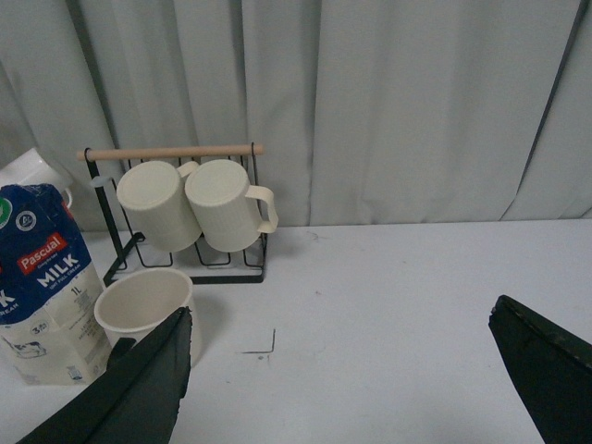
- point [406, 388] depth: 37.0 cm.
- the cup near [146, 310] range from camera: 41.9 cm.
- point [277, 342] camera distance: 42.2 cm.
- front-most of point [87, 398], the milk near [42, 297]: Point [87, 398].
- point [276, 302] observed depth: 48.1 cm.
- depth difference (point [299, 173] farther than point [452, 401]): 21.6 cm.
